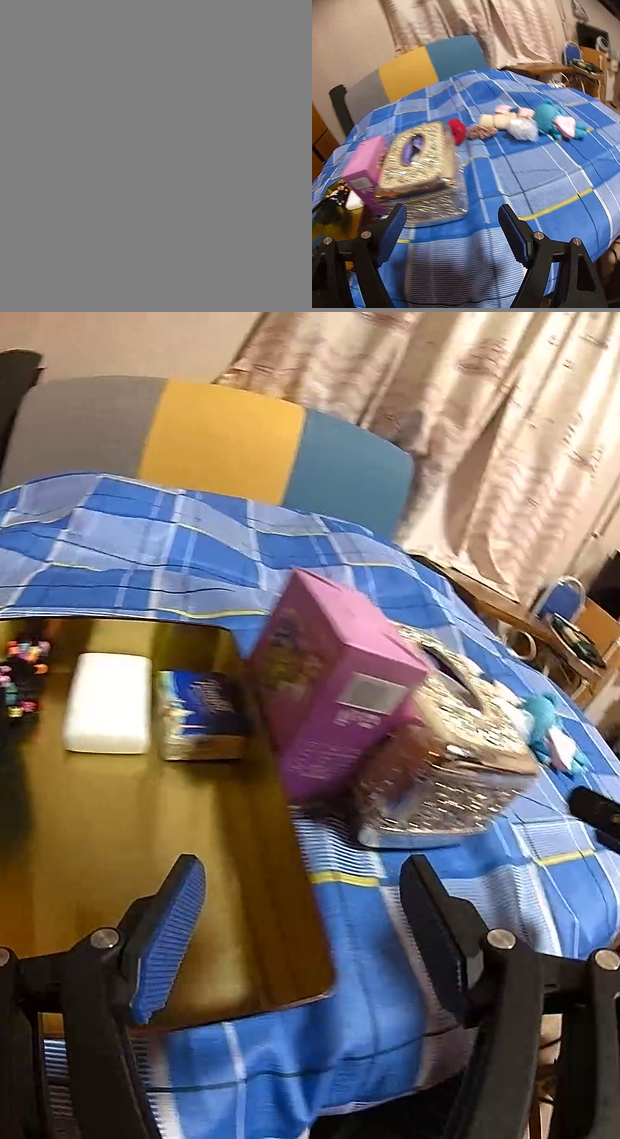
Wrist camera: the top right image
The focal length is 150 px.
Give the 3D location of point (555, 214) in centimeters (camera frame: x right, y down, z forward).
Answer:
(14.2, 9.0, 18.2)

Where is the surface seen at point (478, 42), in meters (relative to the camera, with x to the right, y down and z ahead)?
(0.117, -0.849, 0.865)

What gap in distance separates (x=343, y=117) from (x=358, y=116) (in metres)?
0.222

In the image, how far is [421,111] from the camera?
26.57 inches

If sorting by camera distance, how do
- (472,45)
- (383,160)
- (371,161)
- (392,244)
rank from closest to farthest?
(392,244) → (371,161) → (383,160) → (472,45)

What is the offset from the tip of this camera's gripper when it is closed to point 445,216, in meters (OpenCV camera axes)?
(-0.018, 0.045, 0.072)

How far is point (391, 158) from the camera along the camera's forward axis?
0.686 ft

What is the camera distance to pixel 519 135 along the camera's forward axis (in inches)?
12.31

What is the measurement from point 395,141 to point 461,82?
0.578 meters

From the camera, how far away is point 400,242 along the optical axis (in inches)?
7.74

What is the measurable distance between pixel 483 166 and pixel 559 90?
1.863 ft

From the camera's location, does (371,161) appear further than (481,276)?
Yes

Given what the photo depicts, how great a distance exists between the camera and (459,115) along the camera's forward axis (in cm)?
51.5

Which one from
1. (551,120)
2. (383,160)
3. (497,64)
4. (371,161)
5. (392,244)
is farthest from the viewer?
(497,64)

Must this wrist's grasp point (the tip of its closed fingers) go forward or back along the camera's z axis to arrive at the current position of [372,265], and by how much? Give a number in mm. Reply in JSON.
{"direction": "back", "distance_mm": 85}

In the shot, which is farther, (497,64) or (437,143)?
(497,64)

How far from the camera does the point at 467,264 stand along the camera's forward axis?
0.155 m

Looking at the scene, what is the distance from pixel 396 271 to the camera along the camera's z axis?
0.486 ft

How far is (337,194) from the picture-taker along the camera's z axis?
0.288 metres

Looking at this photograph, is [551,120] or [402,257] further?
[551,120]

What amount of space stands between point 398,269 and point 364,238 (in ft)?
0.552

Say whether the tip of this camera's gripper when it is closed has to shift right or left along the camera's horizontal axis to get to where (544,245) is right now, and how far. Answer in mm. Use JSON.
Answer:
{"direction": "right", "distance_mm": 56}

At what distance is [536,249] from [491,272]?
0.131 m

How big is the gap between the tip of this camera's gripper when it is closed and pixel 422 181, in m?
0.058

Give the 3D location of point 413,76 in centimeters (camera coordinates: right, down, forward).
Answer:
(-35.1, -54.8, 87.2)

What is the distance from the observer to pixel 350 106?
854 mm
